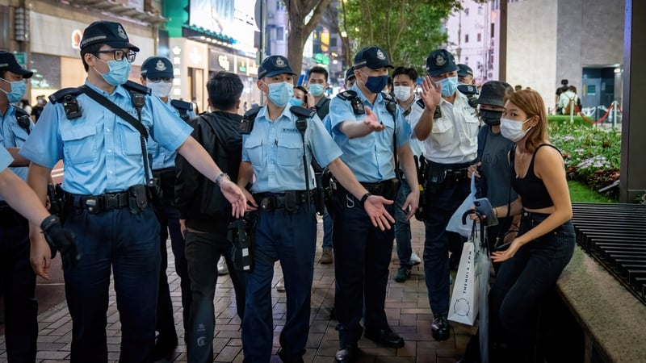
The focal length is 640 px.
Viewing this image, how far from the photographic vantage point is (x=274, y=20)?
56.2 m

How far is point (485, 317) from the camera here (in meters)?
4.11

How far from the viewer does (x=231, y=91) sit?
446 centimetres

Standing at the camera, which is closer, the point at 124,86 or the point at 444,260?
the point at 124,86

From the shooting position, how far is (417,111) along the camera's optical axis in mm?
5488

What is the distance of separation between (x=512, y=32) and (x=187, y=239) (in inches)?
1215

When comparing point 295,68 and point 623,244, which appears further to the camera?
point 295,68

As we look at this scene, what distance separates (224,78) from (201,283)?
4.68 ft

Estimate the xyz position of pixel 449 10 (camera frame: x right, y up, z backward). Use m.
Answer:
(4.94, 6.71, -25.05)

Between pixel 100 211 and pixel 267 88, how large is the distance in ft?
4.77

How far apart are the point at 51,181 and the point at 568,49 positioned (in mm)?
31781

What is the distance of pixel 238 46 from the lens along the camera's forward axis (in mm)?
39344

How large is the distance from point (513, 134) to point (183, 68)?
28688mm

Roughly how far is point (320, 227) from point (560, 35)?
84.4 ft

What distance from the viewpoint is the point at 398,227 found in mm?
7219

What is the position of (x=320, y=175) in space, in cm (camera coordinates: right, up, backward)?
(-2, 4, -469)

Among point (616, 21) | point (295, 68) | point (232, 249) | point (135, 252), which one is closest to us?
point (135, 252)

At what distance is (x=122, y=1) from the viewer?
24.9m

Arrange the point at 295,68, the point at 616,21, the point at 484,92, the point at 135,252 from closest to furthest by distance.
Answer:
the point at 135,252 → the point at 484,92 → the point at 295,68 → the point at 616,21

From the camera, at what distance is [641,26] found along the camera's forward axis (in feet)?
23.1

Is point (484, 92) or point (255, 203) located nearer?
point (255, 203)

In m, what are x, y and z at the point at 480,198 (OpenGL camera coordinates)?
(1.15, -0.13, -4.67)

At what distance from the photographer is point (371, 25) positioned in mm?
23891
